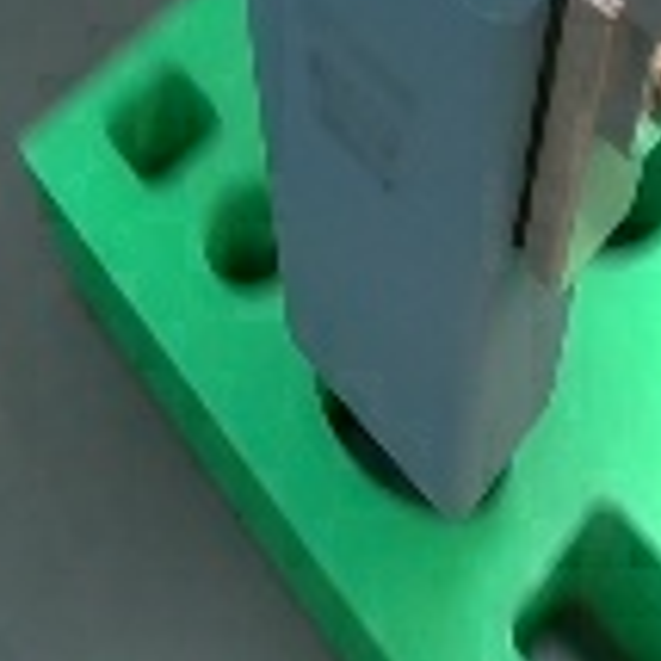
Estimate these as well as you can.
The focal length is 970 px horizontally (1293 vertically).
Is the surface at (x=262, y=3) more in the foreground than the surface at (x=95, y=151)?
=> yes
Estimate the distance from the camera to the surface at (x=355, y=318).
=> The camera is 17.6 cm from the surface at (x=355, y=318).
hey which is further back, the surface at (x=126, y=534) or the surface at (x=441, y=540)
=> The surface at (x=126, y=534) is further.
The surface at (x=108, y=237) — depth?
=> 25.8 cm.
What's the distance to the surface at (x=305, y=497) from the camera position?
=> It's roughly 22.7 cm from the lens.
Work out how far the surface at (x=108, y=237) is from the surface at (x=95, y=151).
=> Best guess: 2.3 cm.
